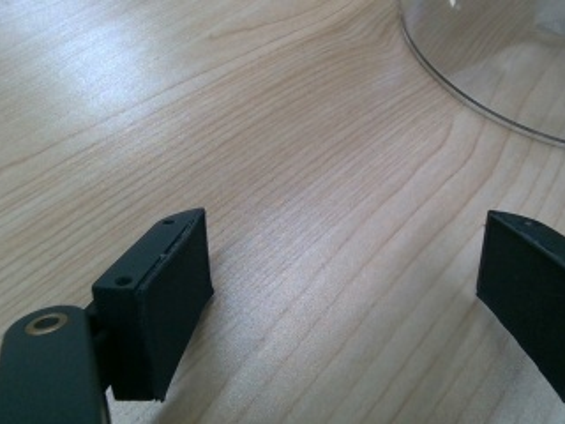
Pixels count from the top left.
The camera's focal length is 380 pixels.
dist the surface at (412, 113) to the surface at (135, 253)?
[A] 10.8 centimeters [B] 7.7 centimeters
A

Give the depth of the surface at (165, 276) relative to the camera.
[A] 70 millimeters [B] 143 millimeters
A

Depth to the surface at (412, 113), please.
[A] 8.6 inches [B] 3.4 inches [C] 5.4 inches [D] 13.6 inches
C

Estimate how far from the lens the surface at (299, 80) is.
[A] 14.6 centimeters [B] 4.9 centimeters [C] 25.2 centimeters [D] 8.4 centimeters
A

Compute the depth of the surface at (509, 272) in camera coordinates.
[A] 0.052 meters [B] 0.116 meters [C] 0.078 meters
C

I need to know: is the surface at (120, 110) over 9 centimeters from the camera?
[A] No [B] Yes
B

